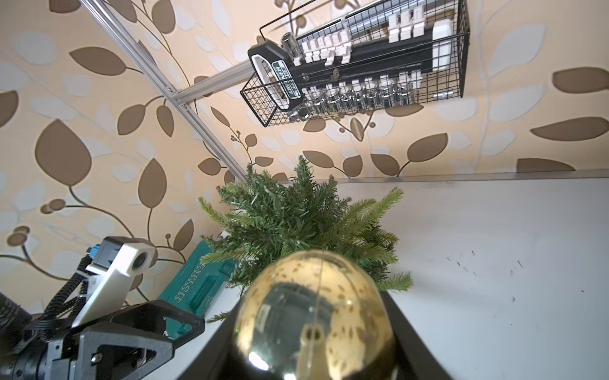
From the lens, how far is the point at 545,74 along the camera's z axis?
0.386 metres

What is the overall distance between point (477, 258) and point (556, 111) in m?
0.313

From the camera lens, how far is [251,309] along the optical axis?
0.071 meters

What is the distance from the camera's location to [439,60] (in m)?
0.267

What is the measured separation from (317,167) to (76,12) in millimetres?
783

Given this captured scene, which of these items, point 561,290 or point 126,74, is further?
point 126,74

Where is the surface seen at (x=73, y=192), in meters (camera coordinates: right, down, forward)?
(-0.627, 0.015, 0.566)

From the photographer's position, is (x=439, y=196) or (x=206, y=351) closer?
(x=206, y=351)

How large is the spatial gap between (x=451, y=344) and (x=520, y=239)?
23.7cm

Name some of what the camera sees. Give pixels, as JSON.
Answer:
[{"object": "shiny gold ornament", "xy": [297, 290]}]

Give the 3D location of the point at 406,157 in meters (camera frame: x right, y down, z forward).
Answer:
(0.275, -0.077, 0.607)

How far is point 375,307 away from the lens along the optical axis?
71mm

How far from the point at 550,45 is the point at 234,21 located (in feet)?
2.024

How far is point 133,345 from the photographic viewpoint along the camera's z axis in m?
0.203

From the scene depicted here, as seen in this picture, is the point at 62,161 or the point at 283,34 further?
the point at 62,161

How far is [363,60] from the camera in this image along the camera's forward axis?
286 millimetres

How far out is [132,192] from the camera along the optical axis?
67.1 cm

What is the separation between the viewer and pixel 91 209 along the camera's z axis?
59.3cm
